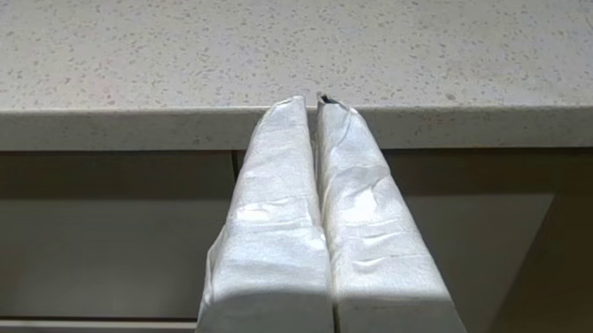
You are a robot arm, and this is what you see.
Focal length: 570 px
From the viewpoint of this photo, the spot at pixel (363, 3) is 0.378 meters away.
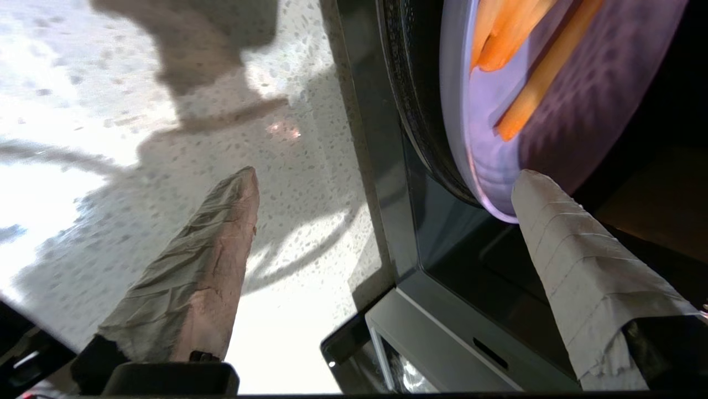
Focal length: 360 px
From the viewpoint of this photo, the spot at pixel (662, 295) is 0.075 meters away.
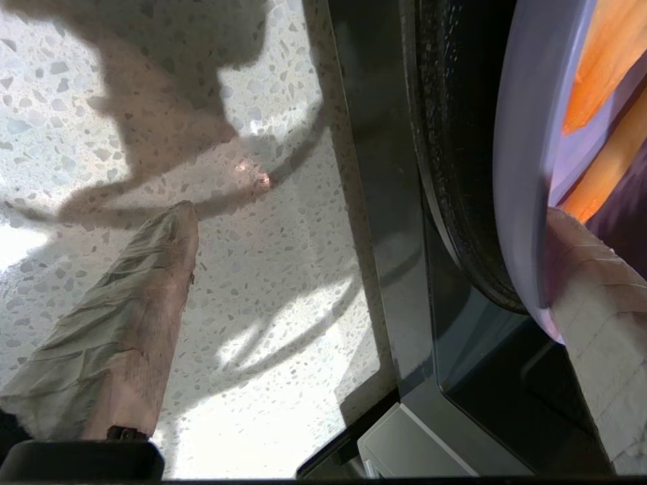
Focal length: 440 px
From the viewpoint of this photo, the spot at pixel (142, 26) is 0.120 meters away.
